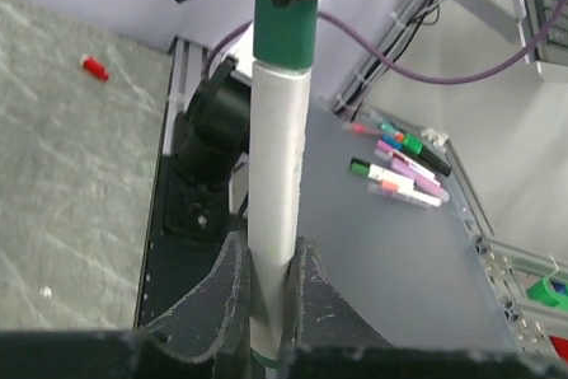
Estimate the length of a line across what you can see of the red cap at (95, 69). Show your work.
Real span ≈ 3.9 cm
Opposite edges: (82, 59), (108, 79)
Apparent span = sqrt((108 - 82)^2 + (79 - 59)^2) = 33 px
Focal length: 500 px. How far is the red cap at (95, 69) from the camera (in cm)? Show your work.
Distance = focal length * real span / apparent span = 500 * 3.9 / 33 = 59.1 cm
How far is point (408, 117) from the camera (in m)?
1.04
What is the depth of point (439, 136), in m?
0.97
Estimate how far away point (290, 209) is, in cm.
11.3
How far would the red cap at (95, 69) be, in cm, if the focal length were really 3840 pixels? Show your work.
Distance = focal length * real span / apparent span = 3840 * 3.9 / 33 = 453.8 cm
